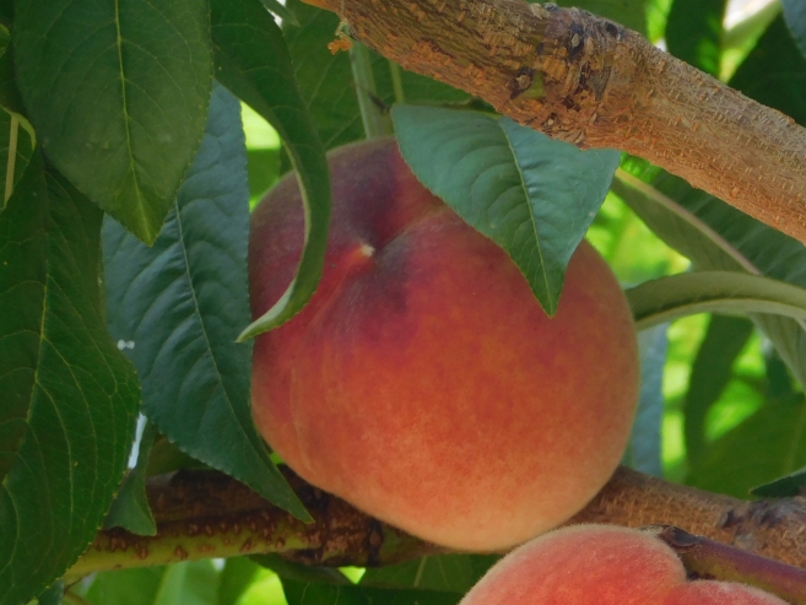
What's the z-distance of the green leaf at (196, 311) from the camera, in cm? The depth of the green leaf at (196, 311) is 43.5 cm.
Estimate how far from the lens the surface at (212, 260) is. Use cm. Looking through the camera, the surface at (212, 260) is about 43.7 cm away.
For the log: distance between the green leaf at (196, 311) and the surface at (212, 260), in cm? The green leaf at (196, 311) and the surface at (212, 260) are 1.1 cm apart.
In this picture, how far from the camera is the surface at (215, 291), in cm? Relative to the camera, the surface at (215, 291) sits at a depth of 43.3 cm.
If I drew a straight line from the surface at (612, 378) to the surface at (733, 524), how long would it be, in cm? The Euclidean distance from the surface at (612, 378) to the surface at (733, 524) measures 3.9 cm.
Give me the depth of the surface at (733, 524). Use cm. The surface at (733, 524) lies at roughly 45.0 cm from the camera.
Compute the depth of the surface at (612, 378) in camera coordinates. Use cm. Measured from the camera, the surface at (612, 378) is 44.2 cm away.
